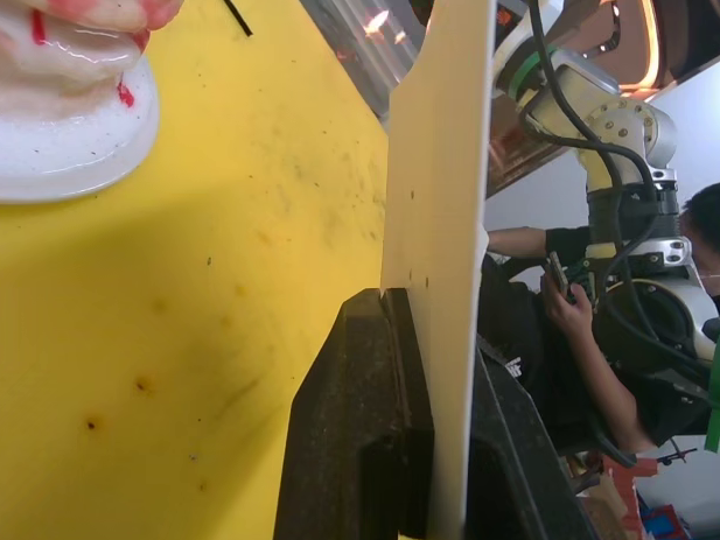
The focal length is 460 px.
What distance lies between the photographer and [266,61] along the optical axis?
27.4 cm

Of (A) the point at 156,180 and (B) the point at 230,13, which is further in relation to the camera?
(B) the point at 230,13

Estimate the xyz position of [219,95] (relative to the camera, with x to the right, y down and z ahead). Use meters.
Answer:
(-0.066, -0.083, 0.216)

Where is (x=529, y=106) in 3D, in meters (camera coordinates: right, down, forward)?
(0.134, -0.128, 0.361)

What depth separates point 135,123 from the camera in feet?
0.477

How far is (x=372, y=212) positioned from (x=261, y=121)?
3.84 inches

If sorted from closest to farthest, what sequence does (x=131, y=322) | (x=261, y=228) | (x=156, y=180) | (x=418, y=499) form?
(x=418, y=499) < (x=131, y=322) < (x=156, y=180) < (x=261, y=228)

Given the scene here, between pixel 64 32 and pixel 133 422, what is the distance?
0.306 ft

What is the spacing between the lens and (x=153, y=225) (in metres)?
0.148

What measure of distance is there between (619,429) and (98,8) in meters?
1.080

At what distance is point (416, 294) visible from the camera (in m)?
0.072

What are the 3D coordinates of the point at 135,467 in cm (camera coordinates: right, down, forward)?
(-5.2, 4.6, 10.7)

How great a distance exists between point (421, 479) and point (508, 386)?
0.018 metres

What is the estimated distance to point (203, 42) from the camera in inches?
8.80

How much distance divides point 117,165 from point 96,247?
2.5 cm

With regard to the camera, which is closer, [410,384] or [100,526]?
[410,384]

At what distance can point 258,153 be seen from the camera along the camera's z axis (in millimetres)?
223

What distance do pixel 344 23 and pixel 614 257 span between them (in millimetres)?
298

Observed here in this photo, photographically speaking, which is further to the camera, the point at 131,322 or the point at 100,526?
the point at 131,322

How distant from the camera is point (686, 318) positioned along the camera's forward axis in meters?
0.308

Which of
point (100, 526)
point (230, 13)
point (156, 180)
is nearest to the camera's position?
point (100, 526)

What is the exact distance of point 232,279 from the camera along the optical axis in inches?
6.52

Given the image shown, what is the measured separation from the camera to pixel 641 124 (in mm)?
316
